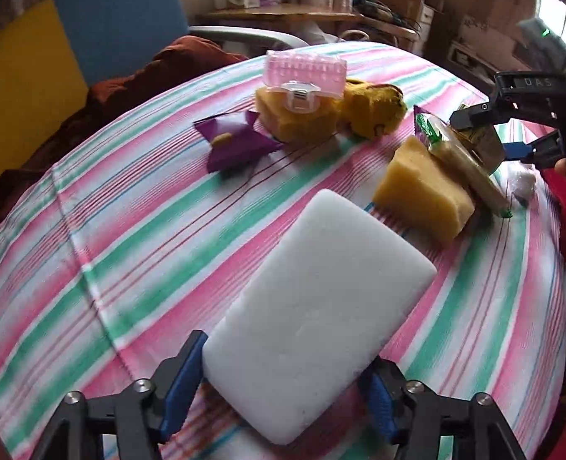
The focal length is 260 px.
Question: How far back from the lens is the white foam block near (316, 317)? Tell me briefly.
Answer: From the viewpoint of this photo, the white foam block near (316, 317) is 8.7 centimeters away.

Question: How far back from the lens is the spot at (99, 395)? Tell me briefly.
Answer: From the viewpoint of this photo, the spot at (99, 395) is 9.9 centimeters away.

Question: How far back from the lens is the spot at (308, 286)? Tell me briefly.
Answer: From the viewpoint of this photo, the spot at (308, 286) is 9.3 centimeters away.

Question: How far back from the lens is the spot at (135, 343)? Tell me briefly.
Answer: From the viewpoint of this photo, the spot at (135, 343) is 12.0 centimeters away.

